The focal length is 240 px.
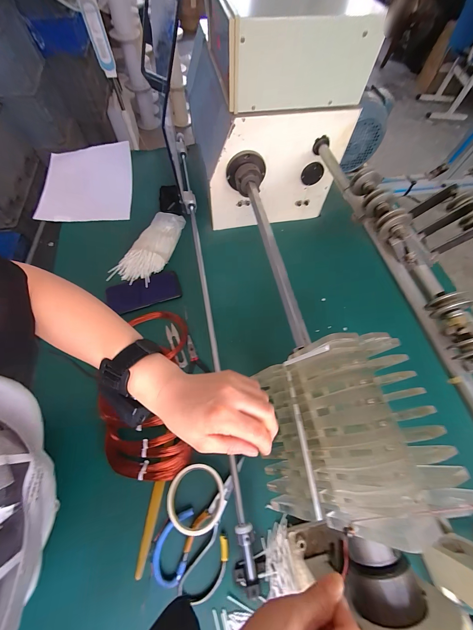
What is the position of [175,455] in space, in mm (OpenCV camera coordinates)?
(-101, 235, 398)

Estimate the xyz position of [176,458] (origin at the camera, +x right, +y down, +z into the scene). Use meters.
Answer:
(-0.100, 0.241, 0.399)

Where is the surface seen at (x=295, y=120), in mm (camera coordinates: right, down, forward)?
(116, -381, 467)

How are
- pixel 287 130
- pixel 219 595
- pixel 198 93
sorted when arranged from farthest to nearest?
pixel 198 93
pixel 287 130
pixel 219 595

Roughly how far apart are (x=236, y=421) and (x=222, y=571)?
0.32m

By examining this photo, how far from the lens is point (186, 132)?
2338 mm

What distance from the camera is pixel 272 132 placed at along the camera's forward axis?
1.561 feet

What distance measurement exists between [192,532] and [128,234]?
674 mm

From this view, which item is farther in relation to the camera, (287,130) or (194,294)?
(194,294)

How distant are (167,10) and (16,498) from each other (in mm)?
2962

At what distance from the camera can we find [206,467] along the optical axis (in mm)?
403

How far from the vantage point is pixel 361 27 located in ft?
1.22

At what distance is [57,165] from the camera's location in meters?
0.79

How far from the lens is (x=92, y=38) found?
1.22 meters

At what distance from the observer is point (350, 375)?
0.27 metres

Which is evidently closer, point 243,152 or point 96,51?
point 243,152

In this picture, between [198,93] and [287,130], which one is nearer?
[287,130]

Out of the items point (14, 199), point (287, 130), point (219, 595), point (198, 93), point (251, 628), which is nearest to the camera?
point (251, 628)

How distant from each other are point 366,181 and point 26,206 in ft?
5.87

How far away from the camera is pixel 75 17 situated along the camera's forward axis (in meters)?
1.33

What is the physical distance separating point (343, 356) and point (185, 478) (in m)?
0.34

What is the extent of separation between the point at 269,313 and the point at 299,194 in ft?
1.27

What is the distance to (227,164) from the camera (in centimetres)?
50.7
